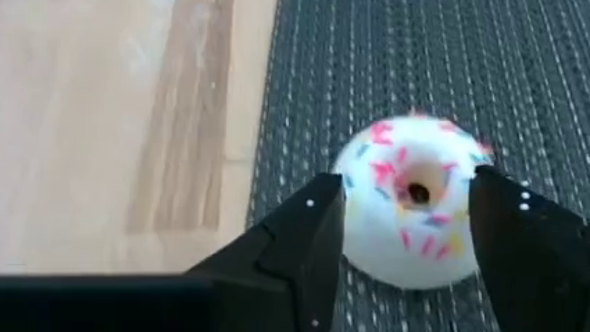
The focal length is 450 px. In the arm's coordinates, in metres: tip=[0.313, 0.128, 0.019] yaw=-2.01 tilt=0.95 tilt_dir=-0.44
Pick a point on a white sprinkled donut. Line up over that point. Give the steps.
White sprinkled donut: at (413, 199)
Where the gripper would land: (403, 199)
Gap right in the picture: about 0.003 m
Gap up in the picture: about 0.003 m
Picture right, in the arm's axes = (cos(yaw), sin(yaw)) = (cos(-2.01), sin(-2.01)) = (-0.425, -0.905)
Picture up, in the arm's axes = (-sin(yaw), cos(yaw)) = (0.905, -0.425)
Move = gap right * picture right + gap up * picture up = 0.003 * (-0.425, -0.905) + 0.003 * (0.905, -0.425) = (0.001, -0.004) m
Goal = tip + move = (0.313, 0.128) + (0.001, -0.004) = (0.314, 0.124) m
Distance to move = sqrt(0.001^2 + (-0.004)^2) = 0.004 m
Lined up before the move (within 0.02 m)? 0.004 < 0.02, so yes
